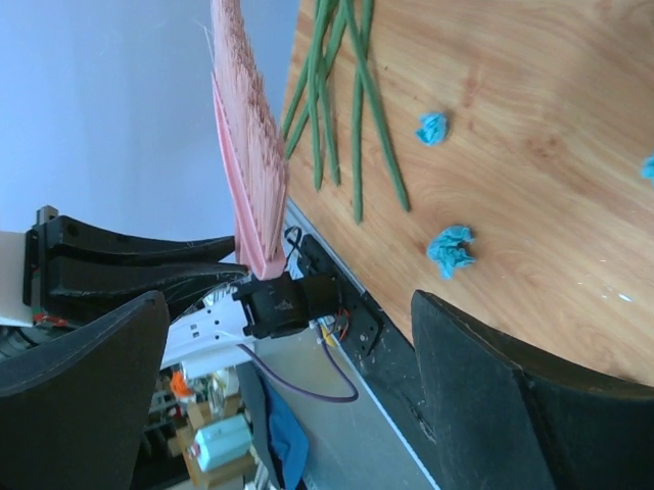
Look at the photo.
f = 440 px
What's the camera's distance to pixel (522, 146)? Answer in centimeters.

Close to 37.4 centimeters.

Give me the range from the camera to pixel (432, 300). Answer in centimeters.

Roughly 12.7 centimeters from the viewpoint.

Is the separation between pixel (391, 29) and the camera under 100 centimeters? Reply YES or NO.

YES

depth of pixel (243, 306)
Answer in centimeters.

Pixel (243, 306) sits about 55.8 centimeters away.

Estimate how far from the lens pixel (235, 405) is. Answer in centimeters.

About 349.1 centimeters from the camera.

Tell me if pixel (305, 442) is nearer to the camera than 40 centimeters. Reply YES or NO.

NO

